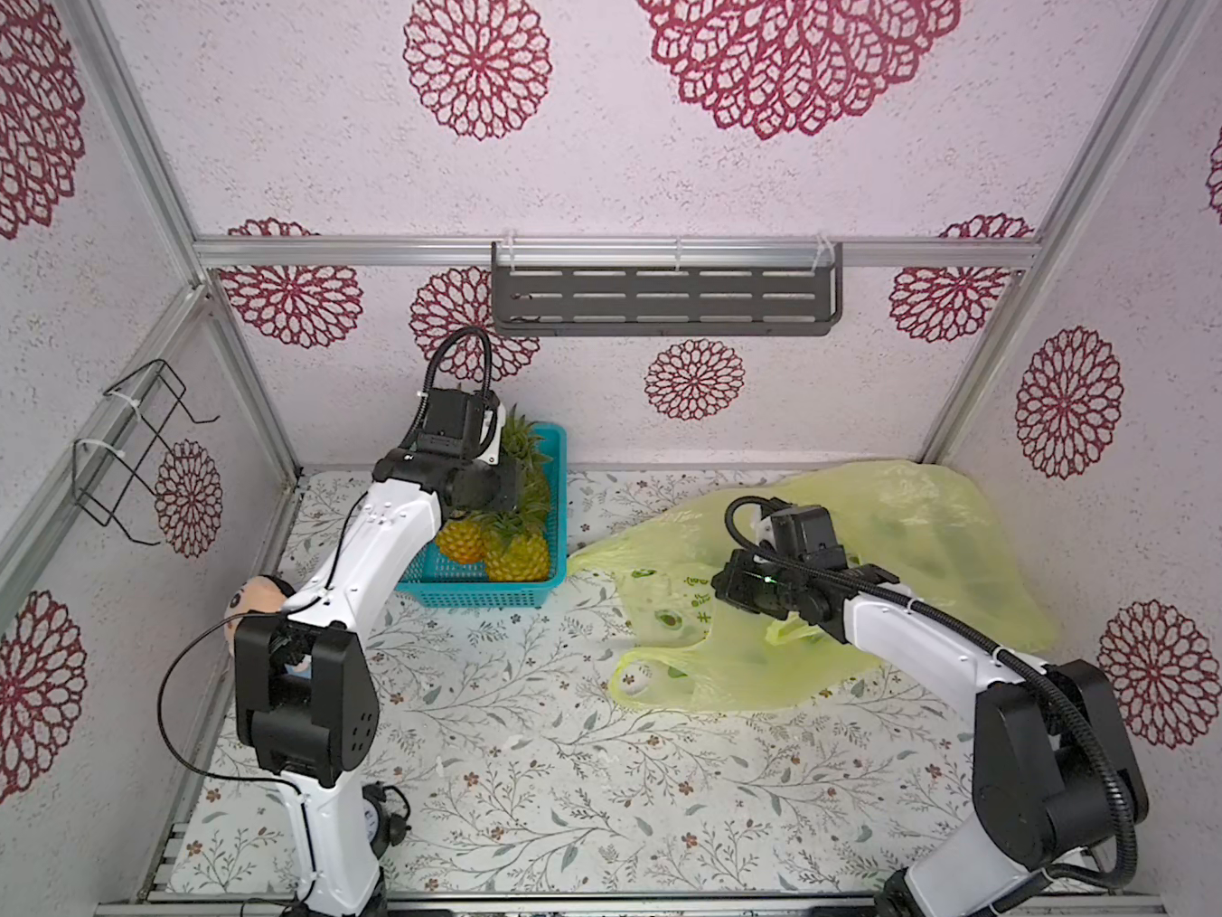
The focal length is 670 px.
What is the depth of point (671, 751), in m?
0.906
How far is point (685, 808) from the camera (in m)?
0.857
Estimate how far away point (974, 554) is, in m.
1.089
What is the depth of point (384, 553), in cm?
57.3
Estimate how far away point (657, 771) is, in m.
0.886
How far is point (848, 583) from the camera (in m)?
0.667
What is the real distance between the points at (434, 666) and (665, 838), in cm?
39.9
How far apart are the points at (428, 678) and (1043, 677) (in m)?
0.743
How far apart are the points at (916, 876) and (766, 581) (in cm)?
32.9
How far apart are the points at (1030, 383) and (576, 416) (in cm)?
71.5
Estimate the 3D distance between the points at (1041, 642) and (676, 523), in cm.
55.5
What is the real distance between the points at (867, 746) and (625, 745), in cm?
32.6
